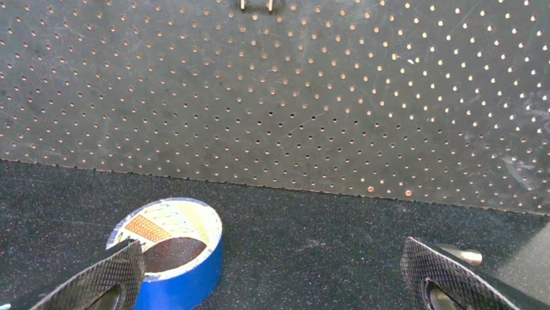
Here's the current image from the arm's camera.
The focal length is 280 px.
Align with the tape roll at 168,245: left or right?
left
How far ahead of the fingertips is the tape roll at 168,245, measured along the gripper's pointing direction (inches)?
5.2
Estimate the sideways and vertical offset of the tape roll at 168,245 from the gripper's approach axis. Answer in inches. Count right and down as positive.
[-4.3, 5.4]
